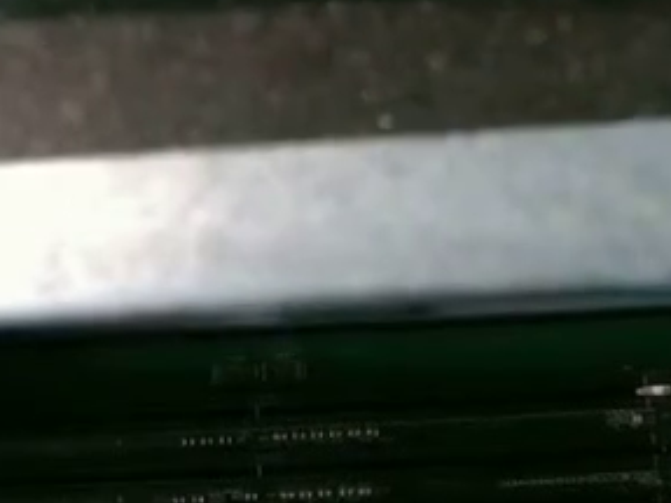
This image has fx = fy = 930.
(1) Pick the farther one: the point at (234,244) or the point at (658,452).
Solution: the point at (658,452)
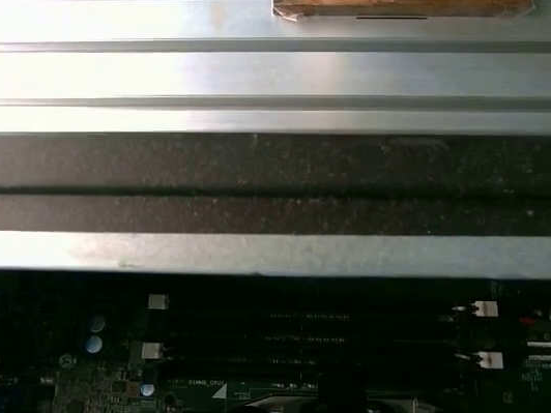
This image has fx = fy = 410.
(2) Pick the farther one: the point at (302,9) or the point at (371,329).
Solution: the point at (302,9)
